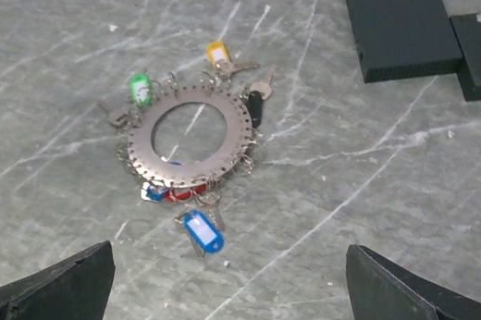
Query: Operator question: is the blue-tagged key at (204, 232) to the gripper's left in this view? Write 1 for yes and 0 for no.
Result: 1
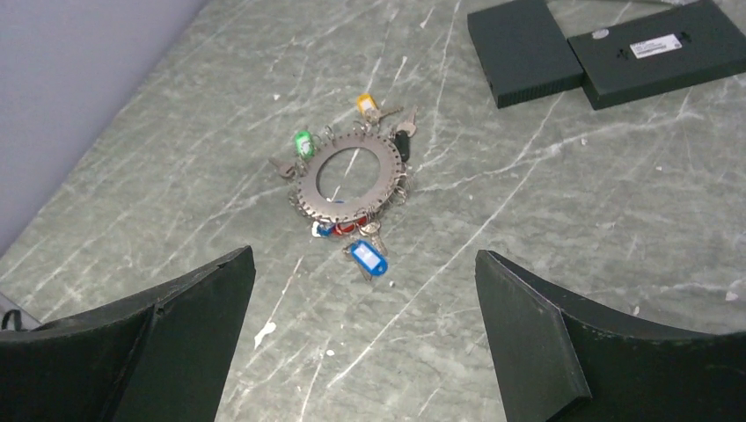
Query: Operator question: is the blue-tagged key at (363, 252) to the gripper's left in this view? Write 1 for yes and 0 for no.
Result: 1
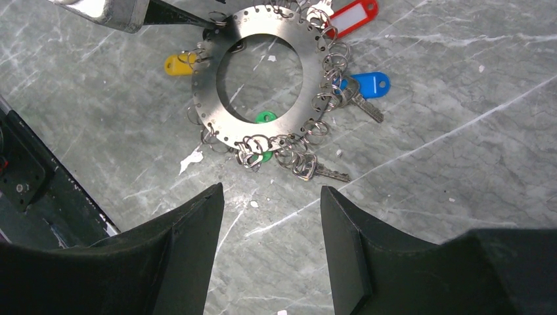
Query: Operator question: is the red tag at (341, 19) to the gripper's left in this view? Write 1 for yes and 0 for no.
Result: 0
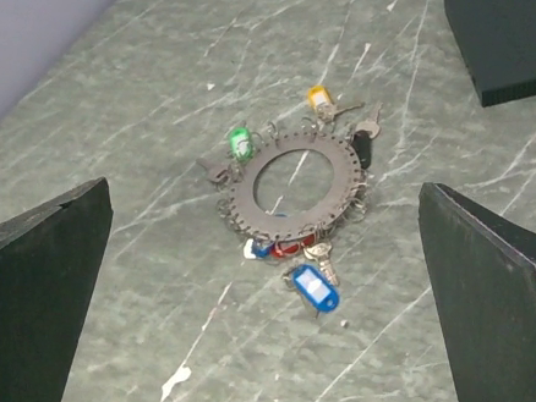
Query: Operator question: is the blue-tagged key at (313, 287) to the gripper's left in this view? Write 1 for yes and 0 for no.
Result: 0
